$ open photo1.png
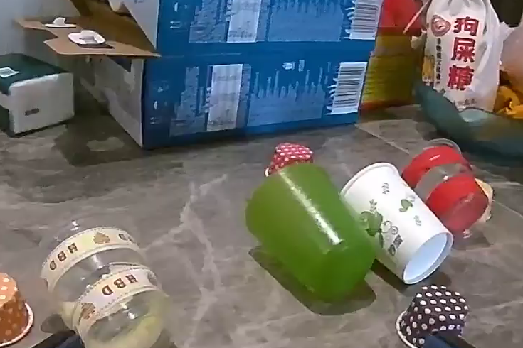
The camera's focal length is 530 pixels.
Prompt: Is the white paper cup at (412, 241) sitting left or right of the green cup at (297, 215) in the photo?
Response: Right.

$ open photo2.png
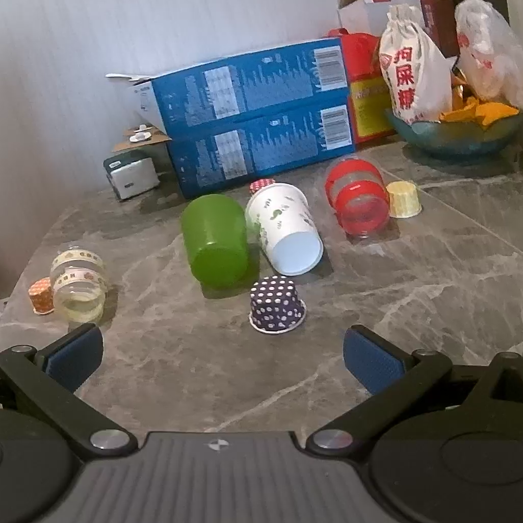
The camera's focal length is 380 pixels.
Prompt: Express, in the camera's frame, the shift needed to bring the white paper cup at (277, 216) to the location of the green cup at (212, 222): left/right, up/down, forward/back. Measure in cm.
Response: 6.3 cm left, then 0.6 cm down, then 1.8 cm forward.

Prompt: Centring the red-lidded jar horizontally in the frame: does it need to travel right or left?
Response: Left.

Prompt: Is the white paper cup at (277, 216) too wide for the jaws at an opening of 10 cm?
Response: No.

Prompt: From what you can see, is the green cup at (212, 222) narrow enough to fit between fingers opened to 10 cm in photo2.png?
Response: Yes.

